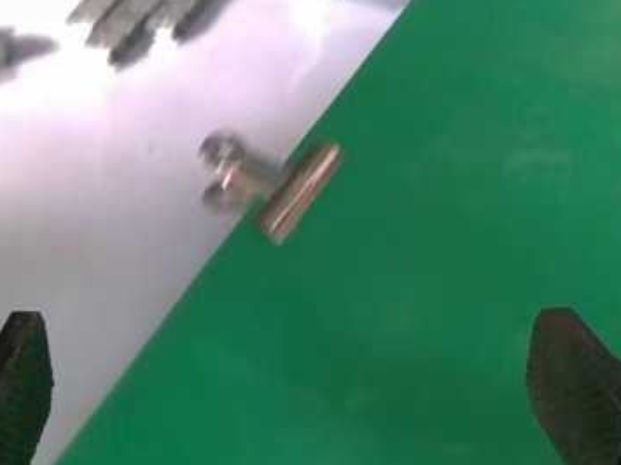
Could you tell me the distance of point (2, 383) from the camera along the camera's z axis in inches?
4.83

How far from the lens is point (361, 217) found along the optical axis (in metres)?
0.383

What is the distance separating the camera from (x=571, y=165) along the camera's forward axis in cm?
41.6

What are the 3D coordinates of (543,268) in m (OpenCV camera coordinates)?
(0.107, 0.017, 0.367)

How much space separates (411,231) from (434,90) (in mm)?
113

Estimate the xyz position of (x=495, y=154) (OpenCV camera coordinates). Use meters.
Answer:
(0.097, -0.041, 0.419)

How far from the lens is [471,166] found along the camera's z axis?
1.350 ft

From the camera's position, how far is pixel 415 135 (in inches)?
16.79

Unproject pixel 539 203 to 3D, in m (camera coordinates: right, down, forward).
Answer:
(0.113, -0.014, 0.396)

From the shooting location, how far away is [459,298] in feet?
1.156

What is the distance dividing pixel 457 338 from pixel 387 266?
0.048 meters

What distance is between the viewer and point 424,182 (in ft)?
1.318

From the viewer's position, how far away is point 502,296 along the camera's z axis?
355 mm

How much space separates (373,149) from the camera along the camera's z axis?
1.371 feet
